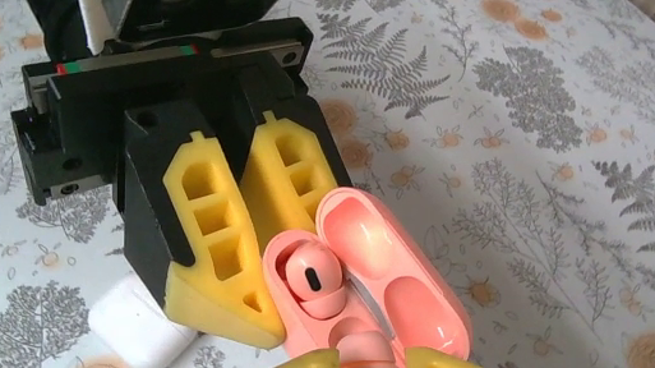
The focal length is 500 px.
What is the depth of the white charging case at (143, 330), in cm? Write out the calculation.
True size ≈ 5.6 cm
Edge pixels: (105, 295), (174, 360)
Apparent size = sqrt((174 - 105)^2 + (360 - 295)^2) = 95 px
Distance = focal length * true size / apparent size = 500 * 5.6 / 95 = 29.5 cm
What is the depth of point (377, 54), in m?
0.463
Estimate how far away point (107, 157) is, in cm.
16.4
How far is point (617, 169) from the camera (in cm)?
40.6
